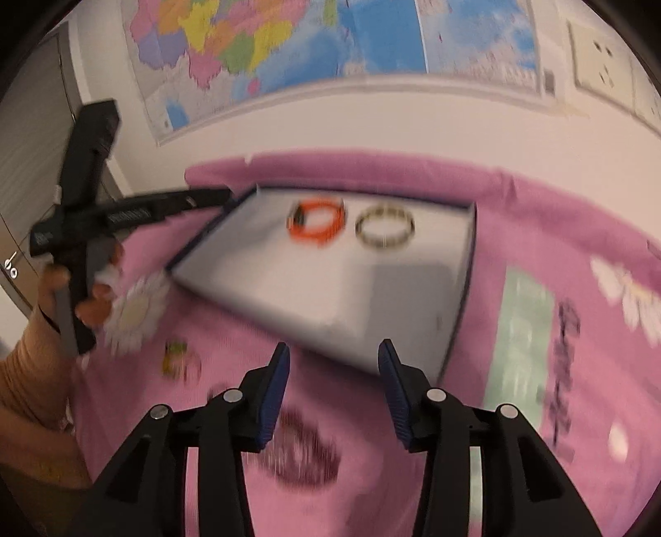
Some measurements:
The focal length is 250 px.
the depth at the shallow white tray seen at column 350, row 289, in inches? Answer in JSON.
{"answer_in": 8.3}
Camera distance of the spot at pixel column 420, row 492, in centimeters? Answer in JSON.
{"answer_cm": 10.2}
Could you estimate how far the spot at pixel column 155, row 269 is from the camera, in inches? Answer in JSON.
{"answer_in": 12.1}
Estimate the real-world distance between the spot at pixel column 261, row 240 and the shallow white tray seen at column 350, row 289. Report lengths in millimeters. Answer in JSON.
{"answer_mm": 134}
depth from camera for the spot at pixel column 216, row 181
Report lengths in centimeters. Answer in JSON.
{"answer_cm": 49.2}
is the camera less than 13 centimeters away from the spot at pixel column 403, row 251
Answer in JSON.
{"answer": false}
